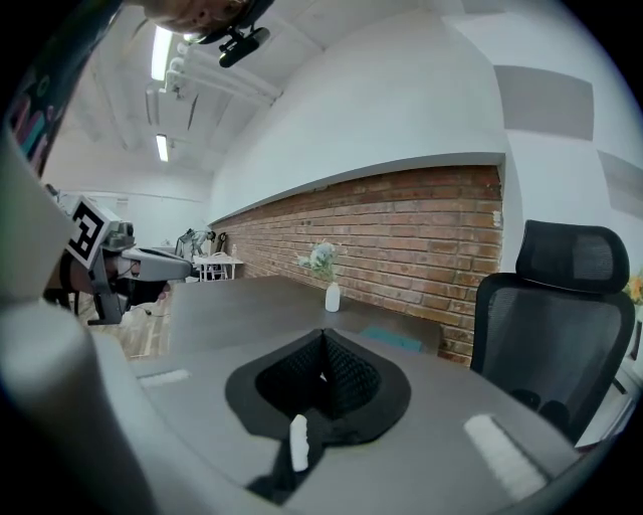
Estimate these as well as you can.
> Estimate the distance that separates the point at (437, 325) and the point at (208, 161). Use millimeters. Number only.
5360
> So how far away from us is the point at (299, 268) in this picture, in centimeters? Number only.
112.4
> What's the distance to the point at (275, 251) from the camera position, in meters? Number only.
1.362
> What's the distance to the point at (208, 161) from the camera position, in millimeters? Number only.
3180
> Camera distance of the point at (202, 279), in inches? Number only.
80.9
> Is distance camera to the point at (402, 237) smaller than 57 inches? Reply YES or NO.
YES
